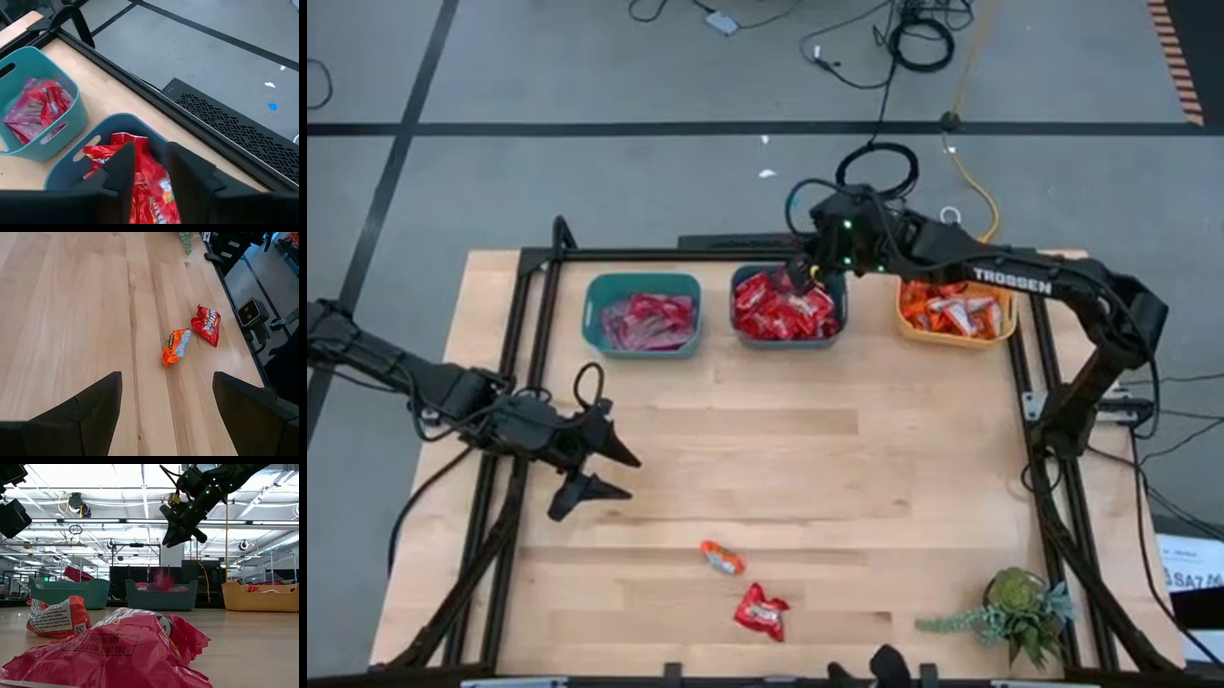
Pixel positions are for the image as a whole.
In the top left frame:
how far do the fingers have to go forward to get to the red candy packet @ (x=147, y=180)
87 mm
